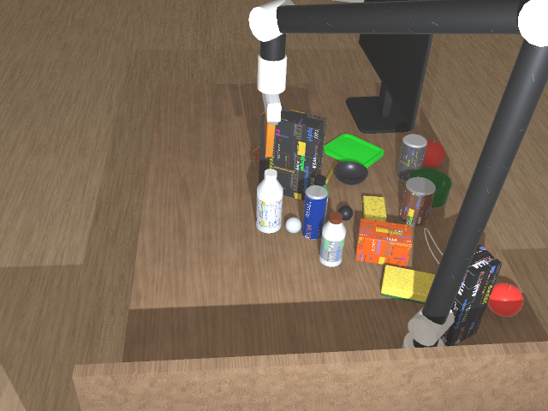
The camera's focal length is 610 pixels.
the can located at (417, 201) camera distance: 1.50 meters
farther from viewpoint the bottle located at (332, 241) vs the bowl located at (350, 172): the bowl
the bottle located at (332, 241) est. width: 0.05 meters
